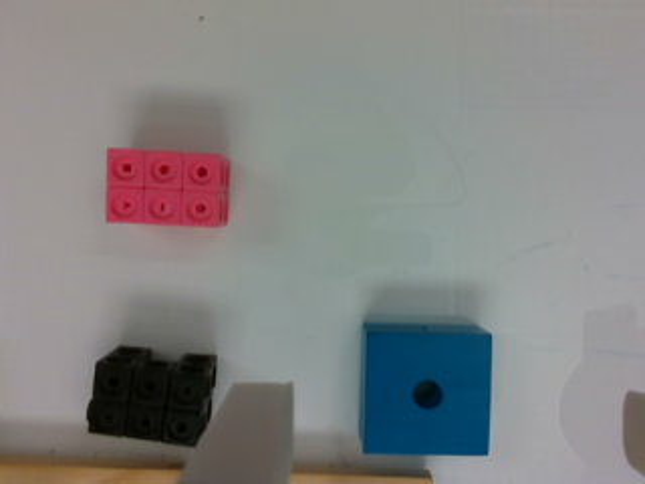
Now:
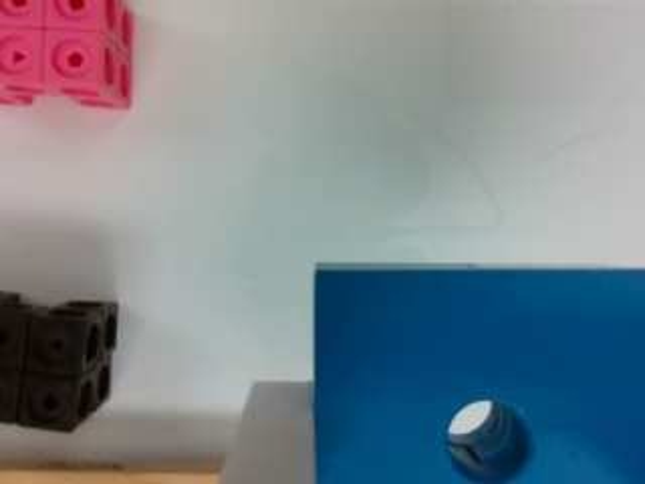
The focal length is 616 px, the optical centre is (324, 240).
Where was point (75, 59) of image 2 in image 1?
[200, 208]
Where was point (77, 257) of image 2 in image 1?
[190, 325]
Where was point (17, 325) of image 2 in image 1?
[162, 378]
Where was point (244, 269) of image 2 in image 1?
[302, 334]
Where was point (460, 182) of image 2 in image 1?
[452, 276]
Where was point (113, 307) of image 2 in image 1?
[215, 359]
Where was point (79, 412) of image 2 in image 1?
[199, 433]
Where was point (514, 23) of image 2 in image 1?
[492, 167]
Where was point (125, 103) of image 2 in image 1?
[224, 223]
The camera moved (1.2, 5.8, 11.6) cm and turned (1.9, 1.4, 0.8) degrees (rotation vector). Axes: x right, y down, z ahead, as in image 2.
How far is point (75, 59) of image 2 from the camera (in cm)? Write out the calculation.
In image 1: (200, 208)
Lens distortion: small
Without the rotation = (200, 208) rotated by (-1.9, -1.4, -0.8) degrees = (184, 230)
Shift in y = 230 - 59 = 171 px
Pixels from centre = 230 - 240 = -10 px
Depth = (focal length · move down - pixels from centre · move ahead) / shift = (616 · 5.8 - (-10) · 11.6) / 171 = (3572.8 - (-116)) / 171 = 3688.8 / 171 = 21.6 cm
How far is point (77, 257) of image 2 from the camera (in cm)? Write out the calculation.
In image 1: (190, 325)
Lens distortion: small
Without the rotation = (190, 325) rotated by (-1.9, -1.4, -0.8) degrees = (175, 348)
Shift in x = 175 - 77 = 98 px
Pixels from centre = 175 - 324 = -149 px
Depth = (focal length · move right - pixels from centre · move ahead) / shift = (616 · 1.2 - (-149) · 11.6) / 98 = (739.2 - (-1728.4)) / 98 = 2467.6 / 98 = 25.2 cm
